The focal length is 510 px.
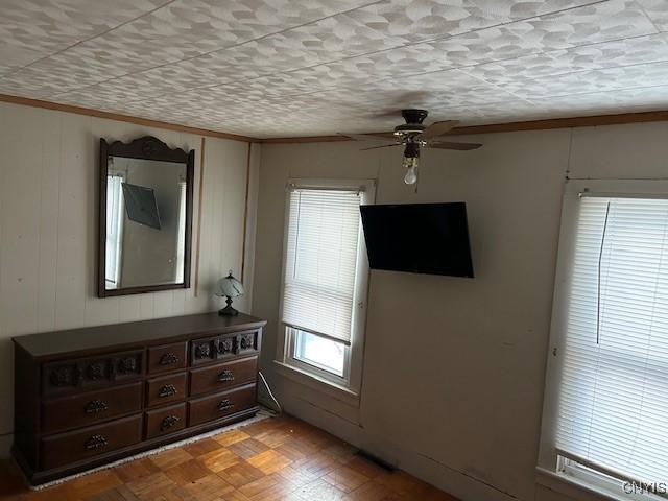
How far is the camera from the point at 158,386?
3.43 metres

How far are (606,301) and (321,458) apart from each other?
6.91 ft

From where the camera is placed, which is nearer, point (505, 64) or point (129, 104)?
point (505, 64)

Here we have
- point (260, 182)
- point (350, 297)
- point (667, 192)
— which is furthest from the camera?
point (260, 182)

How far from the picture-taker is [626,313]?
2477mm

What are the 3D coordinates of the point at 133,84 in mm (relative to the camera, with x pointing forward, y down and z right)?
(2486, -808, -975)

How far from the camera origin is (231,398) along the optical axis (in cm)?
388

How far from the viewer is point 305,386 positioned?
405cm

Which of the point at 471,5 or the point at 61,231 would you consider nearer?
the point at 471,5

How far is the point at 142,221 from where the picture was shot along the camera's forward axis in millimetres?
3646

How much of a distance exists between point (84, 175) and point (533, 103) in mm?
2761

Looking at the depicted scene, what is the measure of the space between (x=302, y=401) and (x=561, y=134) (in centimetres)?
271

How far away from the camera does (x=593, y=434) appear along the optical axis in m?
2.60

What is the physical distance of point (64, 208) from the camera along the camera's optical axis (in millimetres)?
3301

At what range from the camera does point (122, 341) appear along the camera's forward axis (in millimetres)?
3236

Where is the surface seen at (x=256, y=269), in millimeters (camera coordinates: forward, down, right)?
(4441, 167, -674)

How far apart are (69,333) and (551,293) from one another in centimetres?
295

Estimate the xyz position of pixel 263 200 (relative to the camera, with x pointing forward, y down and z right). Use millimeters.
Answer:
(4359, -422, -599)

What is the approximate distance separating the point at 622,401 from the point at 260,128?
9.13 ft

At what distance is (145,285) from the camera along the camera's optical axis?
12.2ft

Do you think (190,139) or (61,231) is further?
(190,139)

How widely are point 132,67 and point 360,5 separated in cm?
123

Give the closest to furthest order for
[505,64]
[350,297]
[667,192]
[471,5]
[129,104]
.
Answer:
[471,5], [505,64], [667,192], [129,104], [350,297]
